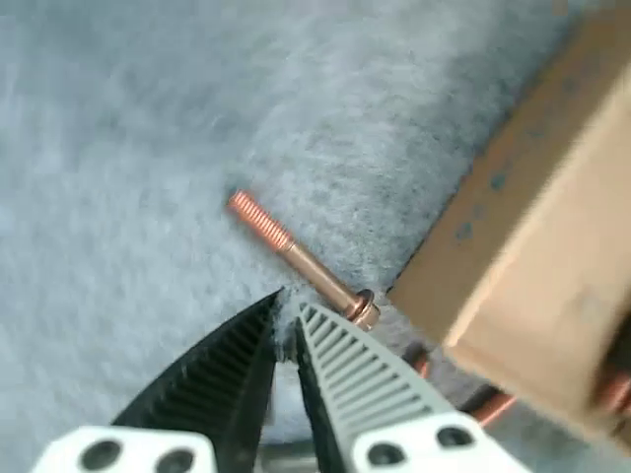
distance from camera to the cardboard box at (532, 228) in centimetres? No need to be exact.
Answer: 14 cm
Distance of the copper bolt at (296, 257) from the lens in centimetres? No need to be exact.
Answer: 17 cm
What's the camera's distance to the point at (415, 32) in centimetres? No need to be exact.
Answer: 18 cm
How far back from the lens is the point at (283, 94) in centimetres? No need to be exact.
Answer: 17 cm
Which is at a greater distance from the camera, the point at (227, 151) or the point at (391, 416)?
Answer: the point at (227, 151)
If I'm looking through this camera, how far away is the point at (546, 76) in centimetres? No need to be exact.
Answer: 18 cm
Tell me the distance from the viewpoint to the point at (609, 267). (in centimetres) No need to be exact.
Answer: 20 cm
